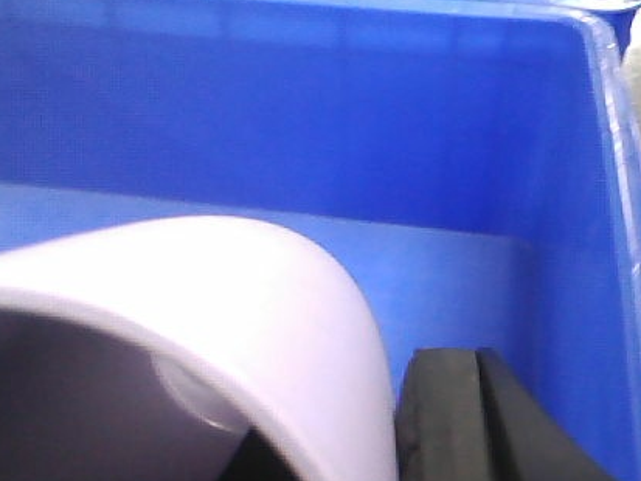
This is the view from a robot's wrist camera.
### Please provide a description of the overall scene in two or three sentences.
The photo looks into a blue, straight-sided container. A pale, whitish-lilac, rounded object resembling a cup or bowl is very close to the camera at the lower left, with its hollow interior partly visible. Beside it, at the bottom of the view, is a dark grey part that appears to belong to the gripper.

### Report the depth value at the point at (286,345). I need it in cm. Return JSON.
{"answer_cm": 9.3}

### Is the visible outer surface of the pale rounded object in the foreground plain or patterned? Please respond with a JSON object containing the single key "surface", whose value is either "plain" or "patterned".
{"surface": "plain"}

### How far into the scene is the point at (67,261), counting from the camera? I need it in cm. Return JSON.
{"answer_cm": 9.4}

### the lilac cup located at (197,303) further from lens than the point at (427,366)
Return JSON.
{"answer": false}

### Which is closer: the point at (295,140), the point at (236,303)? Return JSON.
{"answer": "point at (236,303)"}

